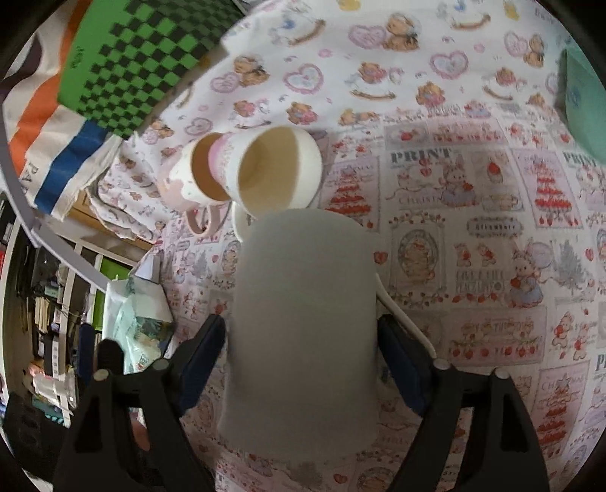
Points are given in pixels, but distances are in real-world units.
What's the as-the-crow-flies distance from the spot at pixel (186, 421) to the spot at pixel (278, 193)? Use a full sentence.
The straight-line distance between the spot at pixel (186, 421) and the spot at pixel (278, 193) is 10.7 in.

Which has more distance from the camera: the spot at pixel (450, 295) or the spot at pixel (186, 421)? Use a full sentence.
As for the spot at pixel (186, 421) and the spot at pixel (450, 295), the farther away is the spot at pixel (186, 421).

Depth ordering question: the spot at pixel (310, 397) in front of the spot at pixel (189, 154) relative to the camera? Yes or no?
yes

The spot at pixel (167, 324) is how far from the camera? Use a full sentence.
Along the camera's viewing axis, the spot at pixel (167, 324) is 9.3 in out.

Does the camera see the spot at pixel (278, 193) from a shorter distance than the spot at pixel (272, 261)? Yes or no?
no

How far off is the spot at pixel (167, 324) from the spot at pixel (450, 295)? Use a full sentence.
The distance separating the spot at pixel (450, 295) and the spot at pixel (167, 324) is roughly 11.1 in.

